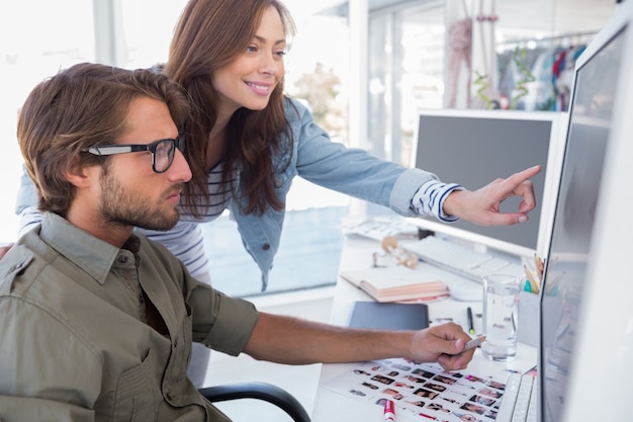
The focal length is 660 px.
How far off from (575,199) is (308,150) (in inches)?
40.2

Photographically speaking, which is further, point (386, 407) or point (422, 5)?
point (422, 5)

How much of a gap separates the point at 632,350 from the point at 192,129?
1.26 m

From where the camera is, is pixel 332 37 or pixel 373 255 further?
pixel 332 37

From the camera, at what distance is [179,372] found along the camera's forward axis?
1170 mm

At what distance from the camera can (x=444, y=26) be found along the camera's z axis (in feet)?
11.3

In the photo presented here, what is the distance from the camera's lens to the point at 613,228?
36cm

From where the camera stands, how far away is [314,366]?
10.4 feet

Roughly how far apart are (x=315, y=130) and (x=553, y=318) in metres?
1.07

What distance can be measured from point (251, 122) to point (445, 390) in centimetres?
80

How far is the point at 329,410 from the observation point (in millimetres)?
1105

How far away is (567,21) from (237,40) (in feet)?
8.68

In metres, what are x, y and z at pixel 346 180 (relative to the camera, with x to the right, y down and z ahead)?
(0.08, -0.08, 1.67)

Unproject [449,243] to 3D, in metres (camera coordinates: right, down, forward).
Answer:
(0.43, 0.11, 2.15)

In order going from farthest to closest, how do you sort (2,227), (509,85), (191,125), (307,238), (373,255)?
(307,238), (509,85), (2,227), (373,255), (191,125)

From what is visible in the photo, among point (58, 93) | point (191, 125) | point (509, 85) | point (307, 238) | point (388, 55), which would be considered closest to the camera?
point (58, 93)

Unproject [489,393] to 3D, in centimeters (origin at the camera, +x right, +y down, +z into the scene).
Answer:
(31, 32, 117)

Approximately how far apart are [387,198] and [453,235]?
569 mm

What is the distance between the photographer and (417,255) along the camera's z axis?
82.4 inches

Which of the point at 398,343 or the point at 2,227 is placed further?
the point at 2,227

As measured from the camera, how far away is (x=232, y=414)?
2.63 m

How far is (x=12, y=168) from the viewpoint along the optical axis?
9.28 feet

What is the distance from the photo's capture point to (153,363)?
3.52ft
